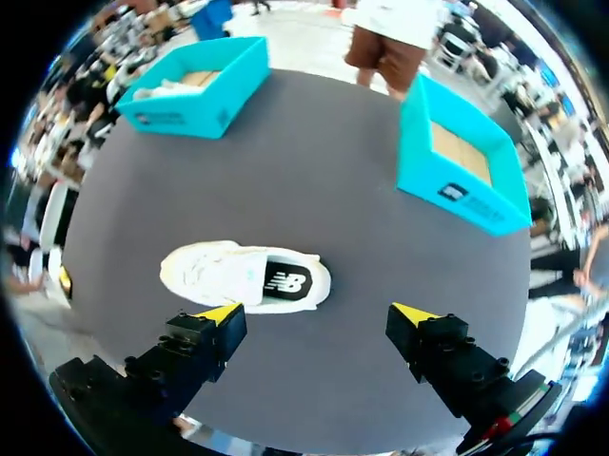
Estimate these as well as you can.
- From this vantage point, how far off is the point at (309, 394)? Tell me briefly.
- Seen from the camera, the point at (309, 394) lies at a depth of 0.287 metres.
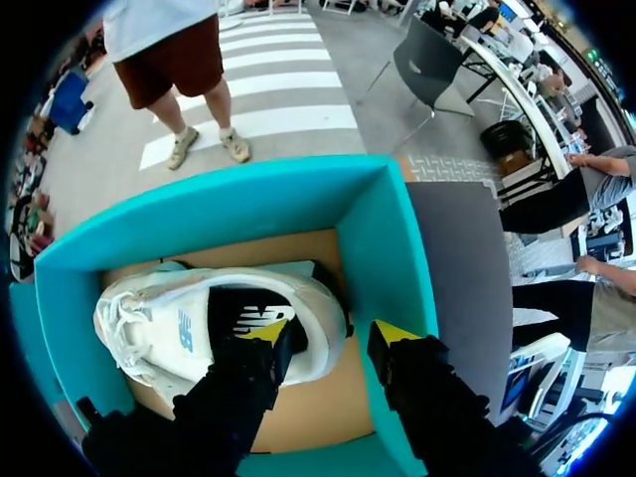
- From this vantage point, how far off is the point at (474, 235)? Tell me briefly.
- Seen from the camera, the point at (474, 235) lies at a depth of 0.278 metres.
